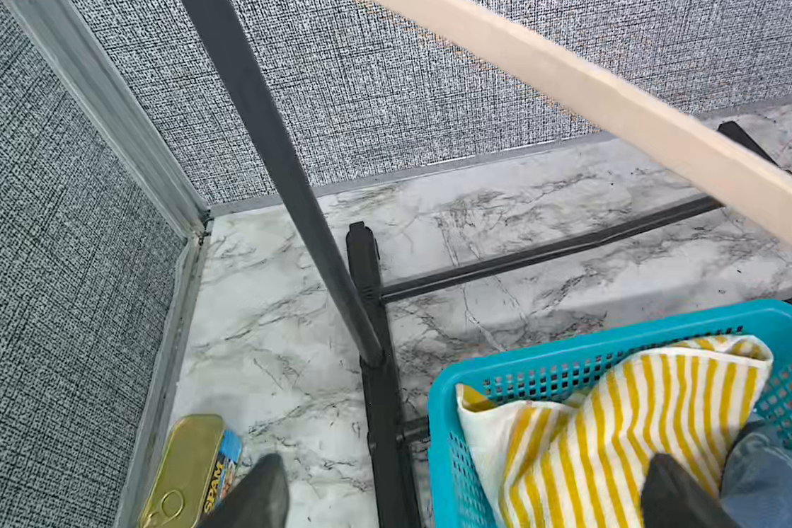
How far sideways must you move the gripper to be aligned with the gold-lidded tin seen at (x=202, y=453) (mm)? left: 231
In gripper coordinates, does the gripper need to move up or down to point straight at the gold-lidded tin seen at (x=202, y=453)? down
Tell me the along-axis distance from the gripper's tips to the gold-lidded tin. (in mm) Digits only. 228
